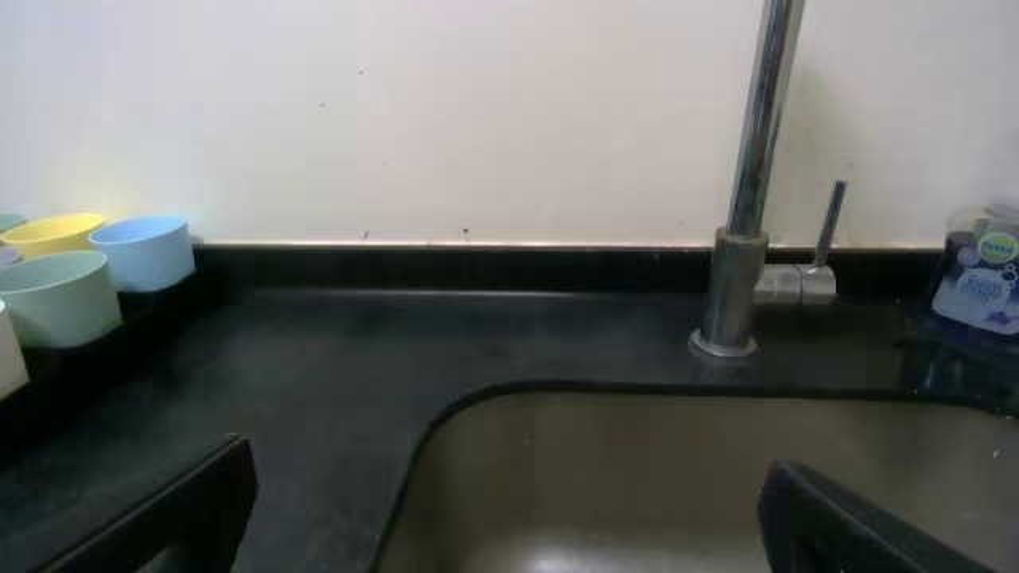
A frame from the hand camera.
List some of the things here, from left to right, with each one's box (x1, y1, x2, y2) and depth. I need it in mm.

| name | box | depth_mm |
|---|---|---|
| light green cup | [0, 251, 123, 349] | 368 |
| yellow cup | [0, 213, 103, 259] | 466 |
| black tray | [0, 272, 218, 465] | 348 |
| light blue cup | [89, 216, 196, 293] | 441 |
| metal sink | [376, 392, 1019, 573] | 409 |
| silver faucet | [691, 0, 845, 357] | 378 |
| soap bottle | [925, 205, 1019, 355] | 401 |

